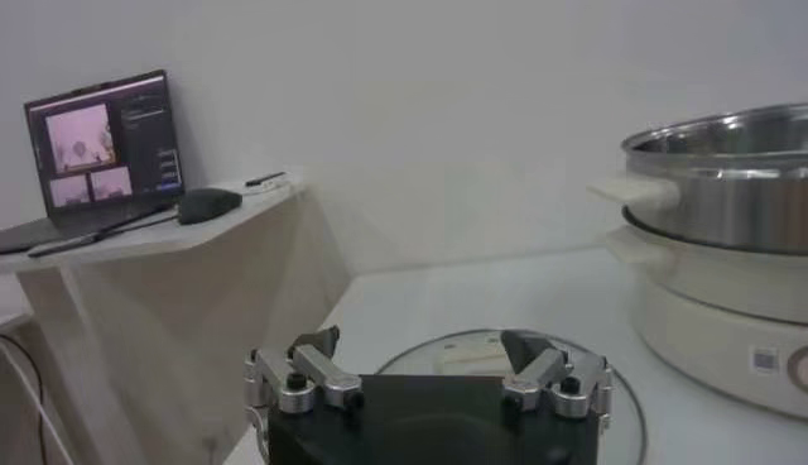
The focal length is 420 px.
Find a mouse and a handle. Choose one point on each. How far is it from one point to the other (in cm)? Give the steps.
Mouse: at (208, 202), depth ≈ 57.5 cm
Handle: at (644, 192), depth ≈ 34.2 cm
Difference in the image plane ≈ 47.1 cm
Depth difference = 57.5 - 34.2 = 23.3 cm
Total distance = √(difference in the image plane² + depth difference²) = √(47.1² + 23.3²) = 52.5 cm
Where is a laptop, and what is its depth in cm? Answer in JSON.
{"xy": [102, 126], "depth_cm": 82.7}
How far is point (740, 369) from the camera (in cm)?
34.1
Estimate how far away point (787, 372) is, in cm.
31.6
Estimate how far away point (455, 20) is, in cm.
67.1
